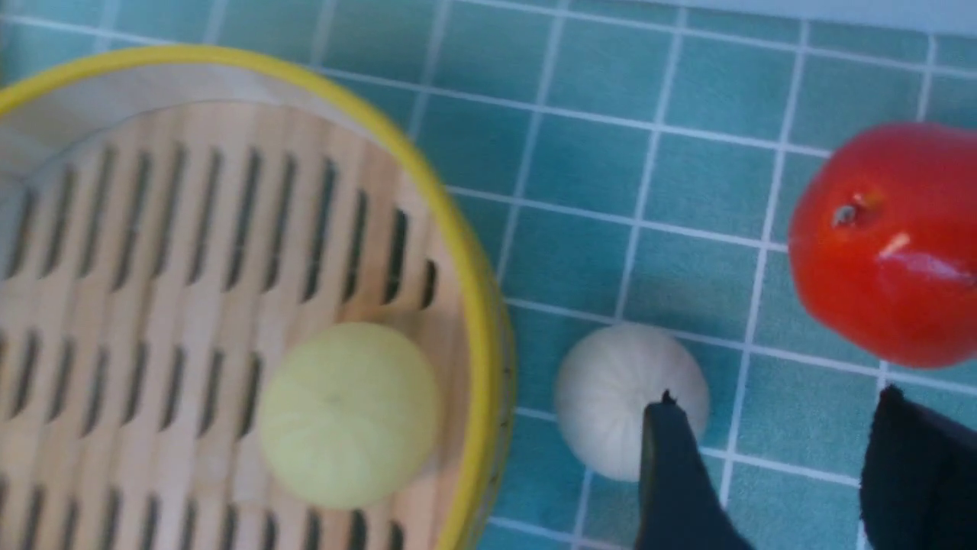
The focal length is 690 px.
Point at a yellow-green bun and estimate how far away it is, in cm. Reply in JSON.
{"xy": [351, 398], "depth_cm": 20.2}
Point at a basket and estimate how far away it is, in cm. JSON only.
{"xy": [229, 215], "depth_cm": 25.2}
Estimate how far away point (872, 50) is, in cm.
26.9
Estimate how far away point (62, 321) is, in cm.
25.0
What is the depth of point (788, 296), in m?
0.26
